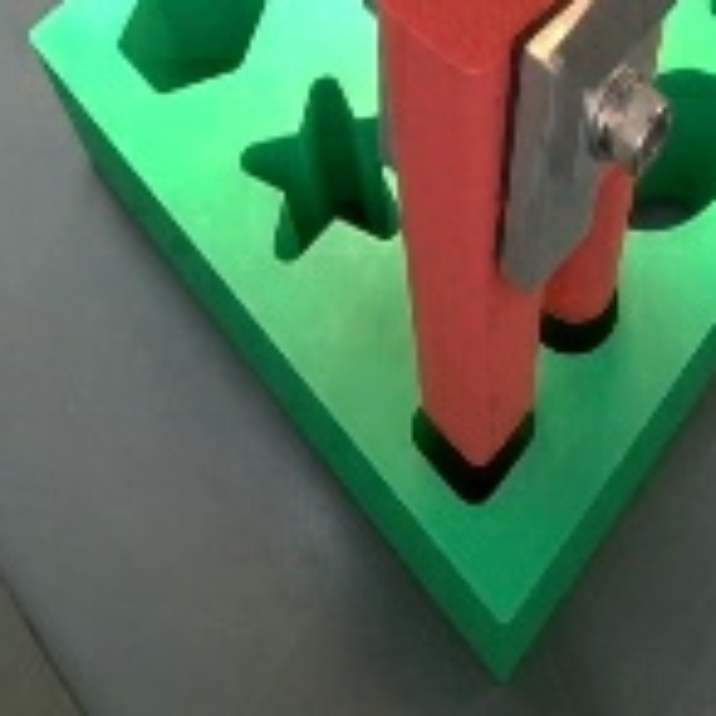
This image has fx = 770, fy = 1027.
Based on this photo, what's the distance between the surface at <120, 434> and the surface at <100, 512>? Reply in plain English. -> It's about 2.2 centimetres.
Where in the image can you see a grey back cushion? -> I don't see the grey back cushion anywhere in the frame.
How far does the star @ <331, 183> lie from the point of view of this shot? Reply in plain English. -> Approximately 27.8 centimetres.
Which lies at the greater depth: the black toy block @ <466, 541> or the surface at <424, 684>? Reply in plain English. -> This image doesn't seem to have a black toy block in it.
